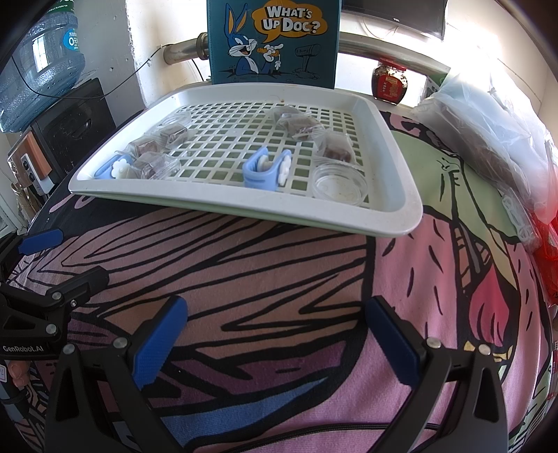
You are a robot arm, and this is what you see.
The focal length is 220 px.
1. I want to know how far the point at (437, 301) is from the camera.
Roughly 10.8 cm from the viewpoint.
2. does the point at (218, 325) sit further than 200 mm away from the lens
nope
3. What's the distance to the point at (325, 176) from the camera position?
Its depth is about 16.0 cm.
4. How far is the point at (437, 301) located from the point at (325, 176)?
That's roughly 12.5 cm.
